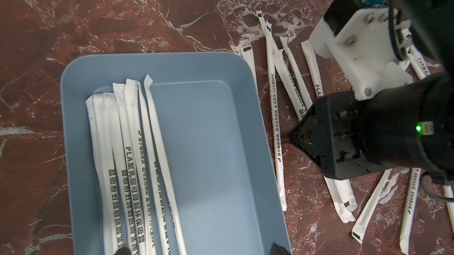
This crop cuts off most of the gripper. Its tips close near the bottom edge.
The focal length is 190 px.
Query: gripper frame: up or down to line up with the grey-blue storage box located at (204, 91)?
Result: up
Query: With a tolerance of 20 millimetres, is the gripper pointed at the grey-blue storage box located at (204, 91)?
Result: no
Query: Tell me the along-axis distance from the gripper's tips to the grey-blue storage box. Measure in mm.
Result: 171 millimetres
